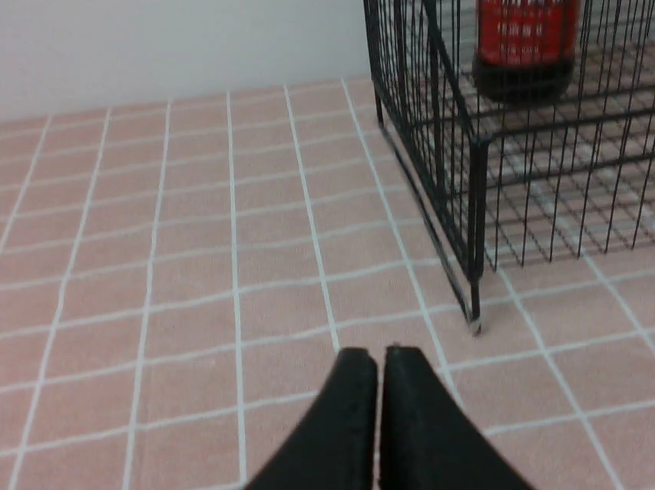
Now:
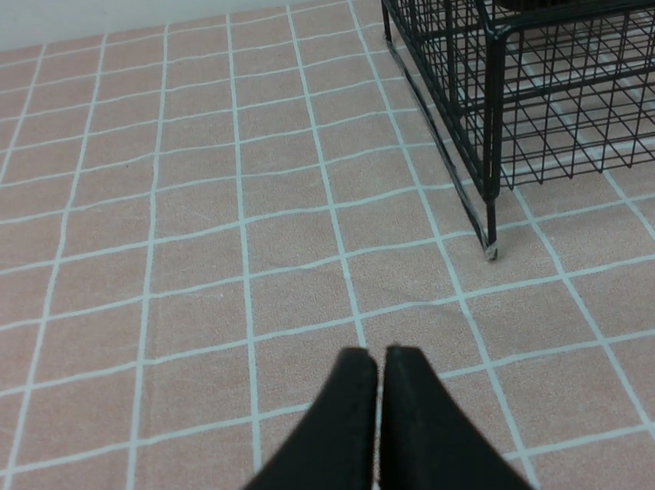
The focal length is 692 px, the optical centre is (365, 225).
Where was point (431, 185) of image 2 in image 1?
[419, 260]
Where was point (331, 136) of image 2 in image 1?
[323, 211]
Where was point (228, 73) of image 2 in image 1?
[227, 149]
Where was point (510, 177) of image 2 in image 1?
[493, 259]
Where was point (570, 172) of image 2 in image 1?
[549, 257]
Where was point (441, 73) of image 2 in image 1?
[428, 159]
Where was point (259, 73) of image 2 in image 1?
[257, 149]
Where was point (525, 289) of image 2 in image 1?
[507, 363]
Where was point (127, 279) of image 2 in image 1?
[122, 345]
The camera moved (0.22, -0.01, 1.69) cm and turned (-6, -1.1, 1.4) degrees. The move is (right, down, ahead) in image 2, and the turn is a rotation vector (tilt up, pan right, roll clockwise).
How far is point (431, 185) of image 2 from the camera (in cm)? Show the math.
In image 1: (419, 260)
Lens distortion: small
Without the rotation = (419, 260) rotated by (6, 1.1, -1.4) degrees = (432, 186)
Parallax in x = 432 - 431 = 1 px, too small to triangulate
Depth by eye ~ 37.8 cm
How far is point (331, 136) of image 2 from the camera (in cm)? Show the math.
In image 1: (323, 211)
Lens distortion: small
Without the rotation = (323, 211) rotated by (6, 1.1, -1.4) degrees = (335, 139)
Parallax in x = 335 - 331 = 4 px, too small to triangulate
Depth by eye ~ 42.7 cm
